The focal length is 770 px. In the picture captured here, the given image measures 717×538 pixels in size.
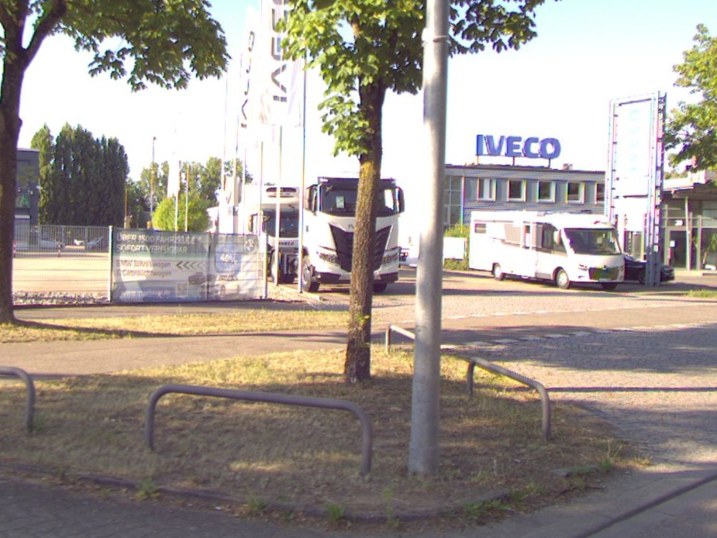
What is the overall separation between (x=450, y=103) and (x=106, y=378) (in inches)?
167

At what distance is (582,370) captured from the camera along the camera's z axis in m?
10.1

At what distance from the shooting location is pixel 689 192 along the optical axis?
4817 centimetres

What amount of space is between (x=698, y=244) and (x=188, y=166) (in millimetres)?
29289

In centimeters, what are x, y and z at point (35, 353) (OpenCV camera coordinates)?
(-374, 96, 846)

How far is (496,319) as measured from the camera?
51.1 ft

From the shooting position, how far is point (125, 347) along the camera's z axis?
9.17 meters

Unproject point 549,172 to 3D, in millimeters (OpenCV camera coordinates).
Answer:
(10967, -5526, 48412)

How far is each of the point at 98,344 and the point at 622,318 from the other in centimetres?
1142

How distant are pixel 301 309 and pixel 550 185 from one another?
135ft

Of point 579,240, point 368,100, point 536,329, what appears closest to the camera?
point 368,100

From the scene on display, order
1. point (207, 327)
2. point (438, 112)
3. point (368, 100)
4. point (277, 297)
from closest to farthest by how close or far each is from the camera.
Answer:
1. point (438, 112)
2. point (368, 100)
3. point (207, 327)
4. point (277, 297)

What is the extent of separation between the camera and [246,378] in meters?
7.66

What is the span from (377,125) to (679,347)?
7310 millimetres

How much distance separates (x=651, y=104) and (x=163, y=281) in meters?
24.4

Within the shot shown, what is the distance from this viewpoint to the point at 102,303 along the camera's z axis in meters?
14.6

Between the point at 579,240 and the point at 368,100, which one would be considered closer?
the point at 368,100

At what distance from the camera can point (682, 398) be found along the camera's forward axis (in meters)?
8.72

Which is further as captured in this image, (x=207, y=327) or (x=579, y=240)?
(x=579, y=240)

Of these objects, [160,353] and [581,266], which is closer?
[160,353]

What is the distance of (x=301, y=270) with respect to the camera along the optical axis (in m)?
20.9

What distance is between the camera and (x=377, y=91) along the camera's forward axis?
26.0 feet

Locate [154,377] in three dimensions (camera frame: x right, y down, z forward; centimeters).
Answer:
(-201, 104, 742)
